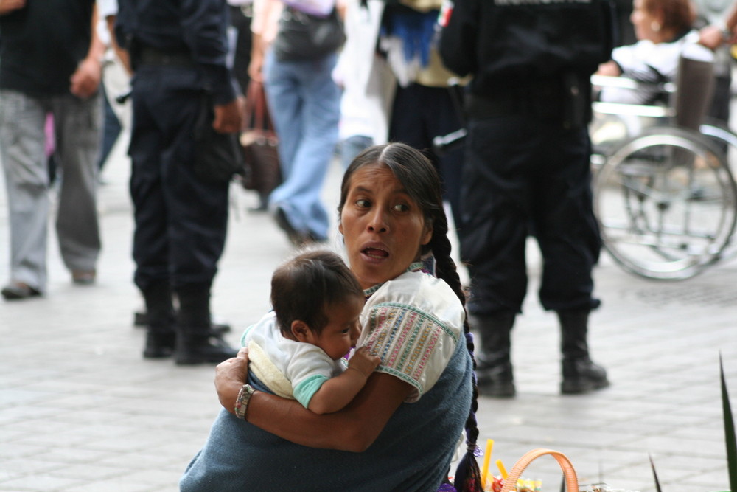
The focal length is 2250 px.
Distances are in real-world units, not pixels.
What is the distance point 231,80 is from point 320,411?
583cm

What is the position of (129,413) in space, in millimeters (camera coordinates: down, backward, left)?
(652, -8758, 932)

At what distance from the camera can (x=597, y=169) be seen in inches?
588

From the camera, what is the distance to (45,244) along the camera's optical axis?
1316 cm

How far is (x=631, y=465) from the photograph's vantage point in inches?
294

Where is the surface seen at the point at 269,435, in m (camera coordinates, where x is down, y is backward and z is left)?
(0.37, -4.40, 0.19)

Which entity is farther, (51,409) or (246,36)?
(246,36)

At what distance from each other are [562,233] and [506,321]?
0.45 meters

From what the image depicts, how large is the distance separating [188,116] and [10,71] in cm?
308

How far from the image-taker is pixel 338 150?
26812mm

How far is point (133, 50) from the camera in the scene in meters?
10.1

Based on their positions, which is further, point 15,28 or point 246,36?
point 246,36

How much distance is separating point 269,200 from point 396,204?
14523 millimetres

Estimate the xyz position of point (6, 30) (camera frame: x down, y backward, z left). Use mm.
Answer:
(-1217, -12711, 2049)

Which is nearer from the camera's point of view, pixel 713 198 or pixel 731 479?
pixel 731 479

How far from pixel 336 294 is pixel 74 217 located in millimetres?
9723

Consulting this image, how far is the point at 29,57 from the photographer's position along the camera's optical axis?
12711 mm

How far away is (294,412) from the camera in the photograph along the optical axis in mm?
4254

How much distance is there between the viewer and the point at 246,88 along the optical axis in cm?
2158

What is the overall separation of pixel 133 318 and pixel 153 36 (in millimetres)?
2597

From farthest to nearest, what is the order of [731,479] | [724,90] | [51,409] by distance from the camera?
1. [724,90]
2. [51,409]
3. [731,479]

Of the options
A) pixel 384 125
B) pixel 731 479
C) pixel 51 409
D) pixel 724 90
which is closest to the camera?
pixel 731 479

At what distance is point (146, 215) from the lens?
1031cm
